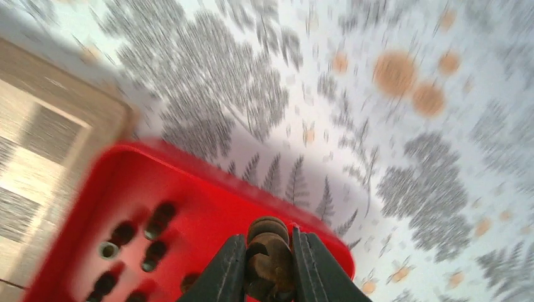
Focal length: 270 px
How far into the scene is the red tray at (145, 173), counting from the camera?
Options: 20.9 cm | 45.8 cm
20.9 cm
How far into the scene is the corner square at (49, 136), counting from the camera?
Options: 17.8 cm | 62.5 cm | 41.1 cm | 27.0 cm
17.8 cm
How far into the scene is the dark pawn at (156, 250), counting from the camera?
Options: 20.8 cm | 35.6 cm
20.8 cm
